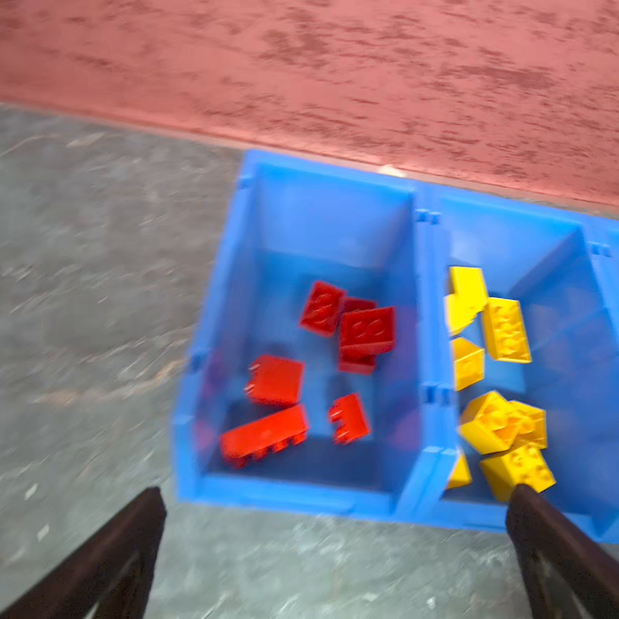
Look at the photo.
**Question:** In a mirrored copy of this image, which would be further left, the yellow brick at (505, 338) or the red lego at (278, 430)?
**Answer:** The yellow brick.

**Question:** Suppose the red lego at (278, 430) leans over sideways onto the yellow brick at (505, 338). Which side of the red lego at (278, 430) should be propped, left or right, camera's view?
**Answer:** Right.

